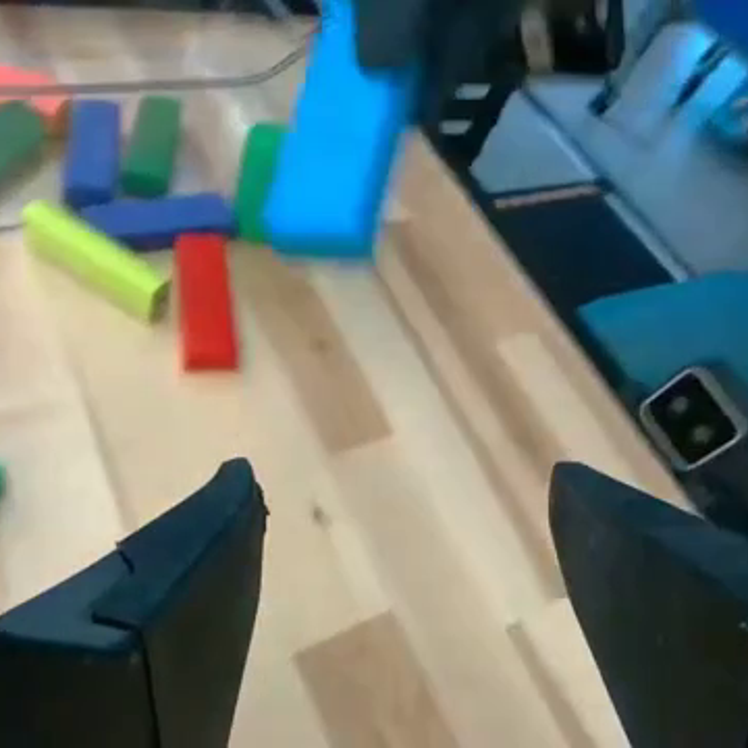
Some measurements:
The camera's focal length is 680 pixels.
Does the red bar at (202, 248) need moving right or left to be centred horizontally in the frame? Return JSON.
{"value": "right"}
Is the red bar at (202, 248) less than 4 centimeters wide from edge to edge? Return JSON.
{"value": true}
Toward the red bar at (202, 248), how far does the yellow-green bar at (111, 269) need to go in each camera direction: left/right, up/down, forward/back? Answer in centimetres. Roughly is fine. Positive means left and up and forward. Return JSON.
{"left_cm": -4, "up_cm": 2, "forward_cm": 3}
